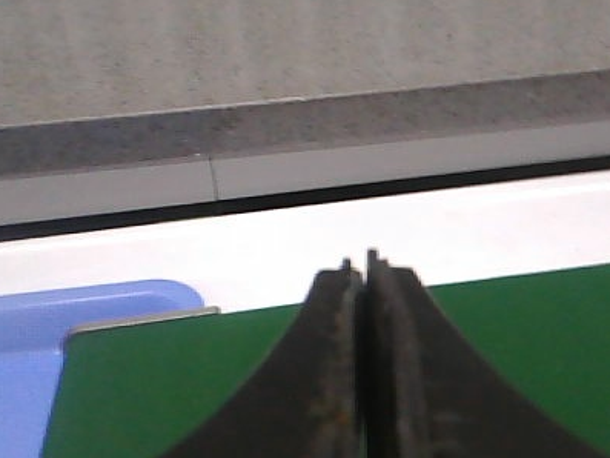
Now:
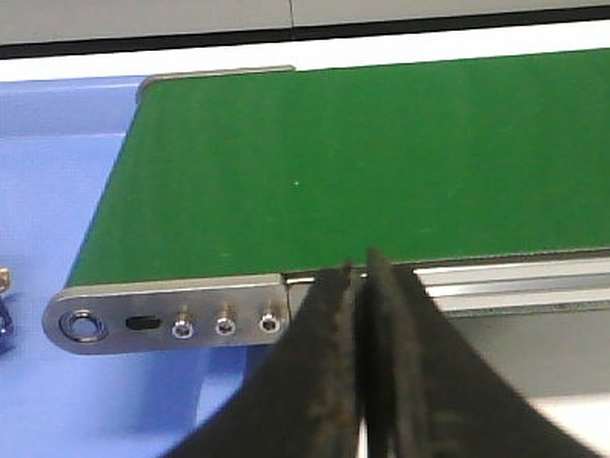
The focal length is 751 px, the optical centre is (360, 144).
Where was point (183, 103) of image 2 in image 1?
[106, 363]
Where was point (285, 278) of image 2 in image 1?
out of view
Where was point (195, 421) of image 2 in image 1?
out of view
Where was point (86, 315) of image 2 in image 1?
out of view
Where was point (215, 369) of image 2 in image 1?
out of view
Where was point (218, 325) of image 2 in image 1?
out of view
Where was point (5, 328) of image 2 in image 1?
out of view
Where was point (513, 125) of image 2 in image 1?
hidden
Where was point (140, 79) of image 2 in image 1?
[63, 294]
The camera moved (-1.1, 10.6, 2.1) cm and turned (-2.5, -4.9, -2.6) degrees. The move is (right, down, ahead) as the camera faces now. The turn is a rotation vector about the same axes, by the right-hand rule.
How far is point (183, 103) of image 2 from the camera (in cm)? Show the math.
Same point in image 1: (106, 363)
Lens distortion: small
With the camera's turn undone = (106, 363) rotated by (2.5, 4.9, 2.6) degrees = (170, 313)
Disparity in y = 313 - 103 = 210 px
Pixels from centre = 313 - 144 = 169 px
Depth = (focal length × move down - pixels from centre × move ahead) / disparity = (751 × 10.6 - 169 × 2.1) / 210 = (7960.6 - 354.9) / 210 = 7605.7 / 210 = 36.2 cm
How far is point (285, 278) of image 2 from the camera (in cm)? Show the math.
Same point in image 1: out of view, so can't triangulate
Estimated depth ≈ 26.1 cm
